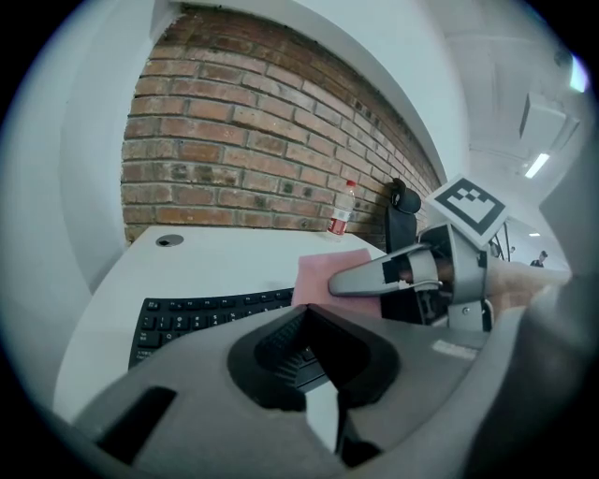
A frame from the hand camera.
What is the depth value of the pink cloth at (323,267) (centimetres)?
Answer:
16.7
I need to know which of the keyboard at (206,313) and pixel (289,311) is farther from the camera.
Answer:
keyboard at (206,313)
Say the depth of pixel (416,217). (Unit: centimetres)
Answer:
112.2
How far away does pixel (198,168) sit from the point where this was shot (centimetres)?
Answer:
30.4
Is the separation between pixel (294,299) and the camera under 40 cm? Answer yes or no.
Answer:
Yes.
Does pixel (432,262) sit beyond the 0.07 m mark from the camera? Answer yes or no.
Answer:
Yes.
